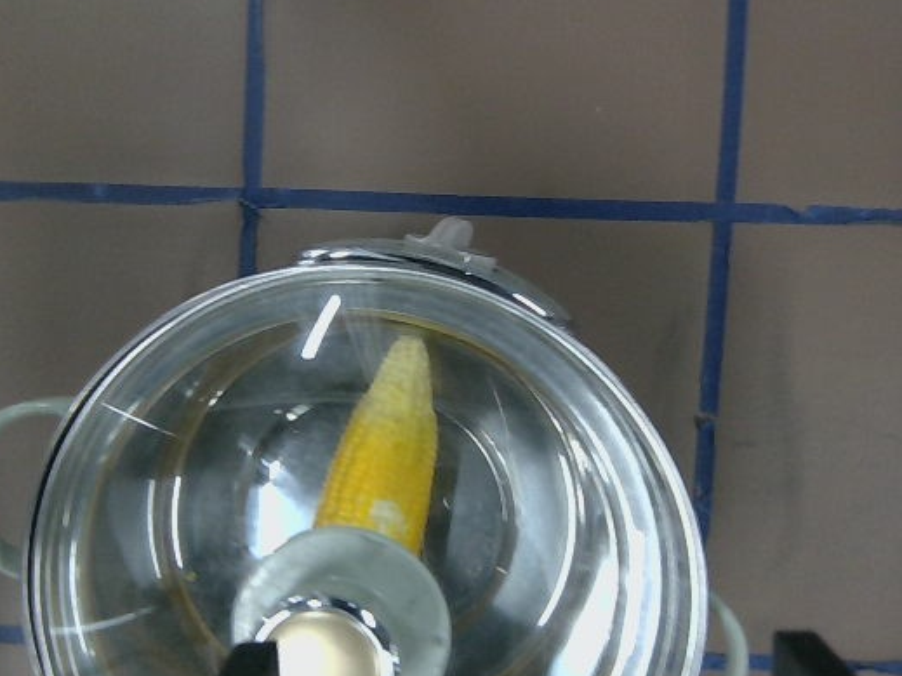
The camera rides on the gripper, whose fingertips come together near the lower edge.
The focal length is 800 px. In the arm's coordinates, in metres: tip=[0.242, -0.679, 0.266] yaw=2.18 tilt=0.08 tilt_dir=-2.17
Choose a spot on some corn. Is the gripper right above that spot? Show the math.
Corn: pixel (381, 473)
Where the gripper would land: (501, 472)
Error right in the image ≈ -0.050 m
Error up in the image ≈ 0.008 m
Image right, in the arm's axes = (cos(yaw), sin(yaw)) = (cos(2.18), sin(2.18)) = (-0.572, 0.820)
Image up, in the arm's axes = (-sin(yaw), cos(yaw)) = (-0.820, -0.572)
Move = error right × image right + error up × image up = -0.050 × (-0.572, 0.820) + 0.008 × (-0.820, -0.572) = (0.022, -0.046) m
New position = tip + move = (0.242, -0.679) + (0.022, -0.046) = (0.264, -0.725) m
Distance to move = √(0.022² + (-0.046)²) = 0.051 m
Lined up (within 0.02 m)? 0.051 ≥ 0.02, so no
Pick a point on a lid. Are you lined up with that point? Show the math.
Lid: pixel (384, 404)
Where the gripper would land: (501, 472)
Error right in the image ≈ -0.050 m
Error up in the image ≈ 0.037 m
Image right, in the arm's axes = (cos(yaw), sin(yaw)) = (cos(2.18), sin(2.18)) = (-0.572, 0.820)
Image up, in the arm's axes = (-sin(yaw), cos(yaw)) = (-0.820, -0.572)
Move = error right × image right + error up × image up = -0.050 × (-0.572, 0.820) + 0.037 × (-0.820, -0.572) = (-0.002, -0.062) m
New position = tip + move = (0.242, -0.679) + (-0.002, -0.062) = (0.240, -0.741) m
Distance to move = √((-0.002)² + (-0.062)²) = 0.062 m
Lined up (within 0.02 m)? 0.062 ≥ 0.02, so no
